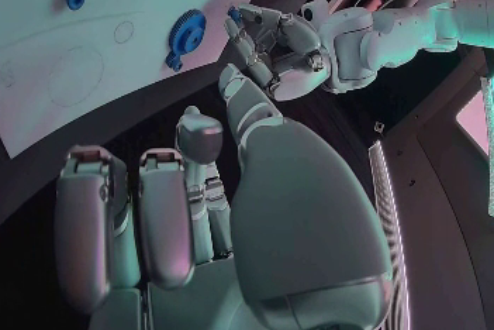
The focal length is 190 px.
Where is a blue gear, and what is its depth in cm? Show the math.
Position in the image: (186, 33)
Endpoints: (166, 61), (202, 14)
Apparent size = sqrt((202 - 166)^2 + (61 - 14)^2) = 59 px
True size: about 7.5 cm
Depth = focal length * true size / apparent size = 190 * 7.5 / 59 = 24.2 cm
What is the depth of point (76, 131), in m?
0.193
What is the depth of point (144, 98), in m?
0.290
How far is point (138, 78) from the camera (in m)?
0.237
